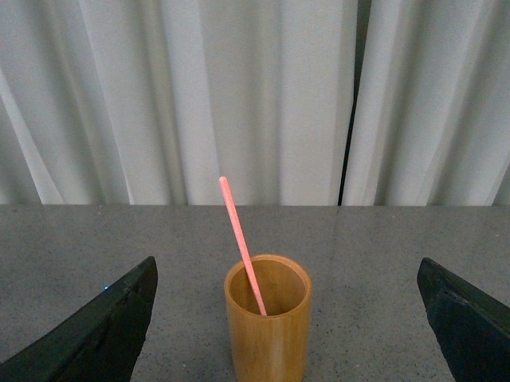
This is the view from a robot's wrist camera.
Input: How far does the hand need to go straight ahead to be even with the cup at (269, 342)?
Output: 9.9 cm
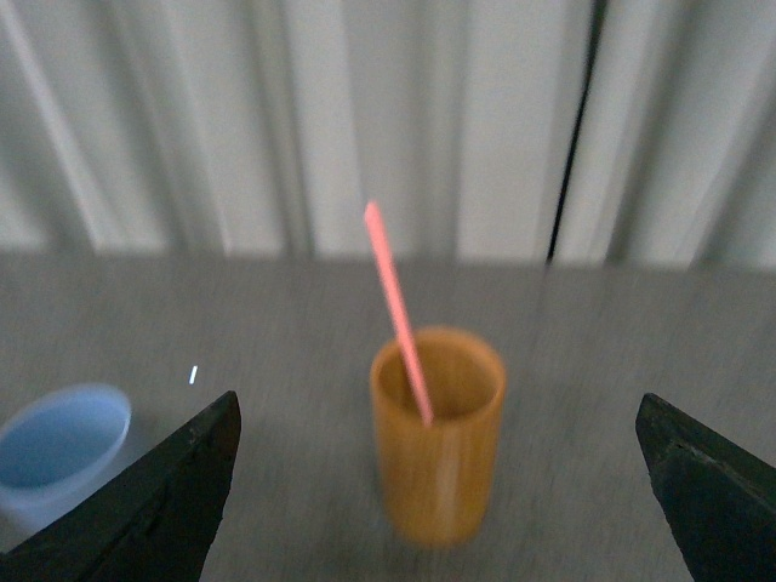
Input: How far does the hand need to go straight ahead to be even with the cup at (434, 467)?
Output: 12.3 cm
